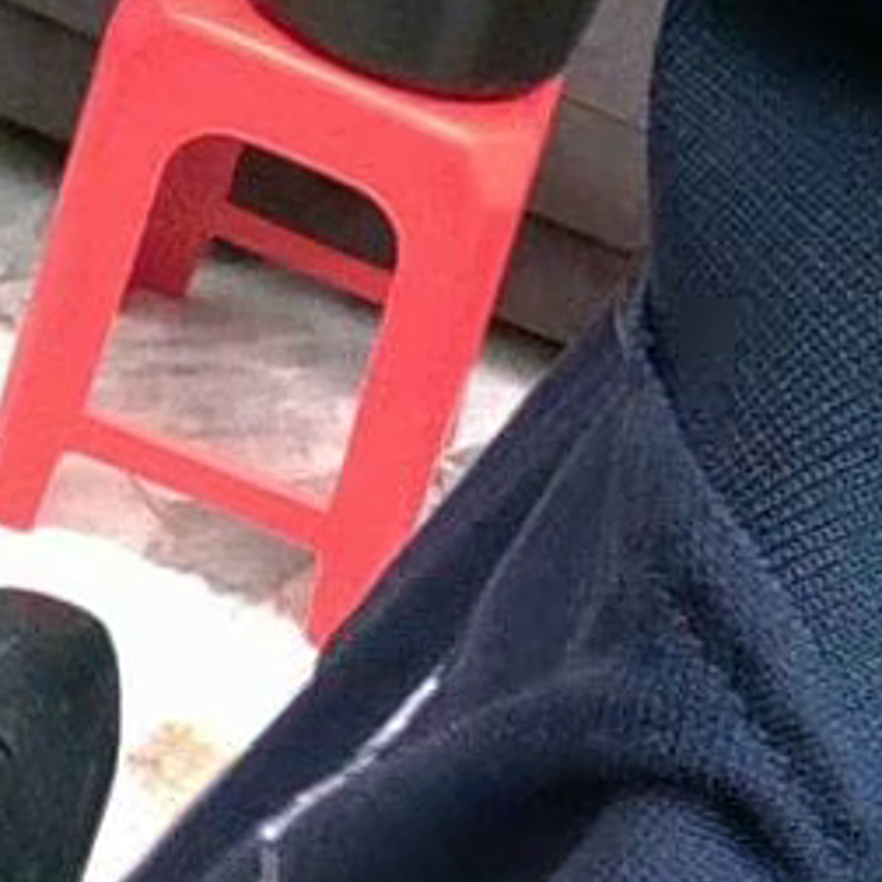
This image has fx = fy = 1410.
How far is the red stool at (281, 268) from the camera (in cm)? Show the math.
True size ≈ 28.1 cm
Edge pixels: (60, 195), (481, 335)
Size in pixels = sqrt((481 - 60)^2 + (335 - 195)^2) = 444 px
Distance = focal length * true size / size in pixels = 1410 * 28.1 / 444 = 89.2 cm
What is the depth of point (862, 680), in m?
0.08
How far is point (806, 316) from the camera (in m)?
0.08
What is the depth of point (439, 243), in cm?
89.1
